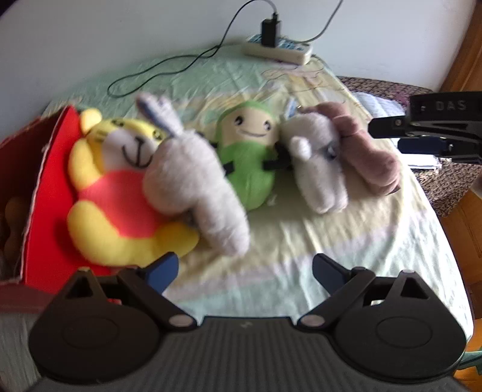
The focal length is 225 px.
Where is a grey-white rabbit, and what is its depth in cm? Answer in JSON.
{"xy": [193, 181], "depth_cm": 16.4}
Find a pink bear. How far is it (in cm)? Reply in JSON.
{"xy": [371, 151], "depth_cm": 21.5}
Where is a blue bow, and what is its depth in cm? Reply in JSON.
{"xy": [332, 152], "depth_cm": 23.4}
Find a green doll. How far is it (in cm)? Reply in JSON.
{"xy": [250, 157], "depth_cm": 22.1}
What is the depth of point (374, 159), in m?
0.210
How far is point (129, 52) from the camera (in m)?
0.432
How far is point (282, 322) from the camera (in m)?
0.060
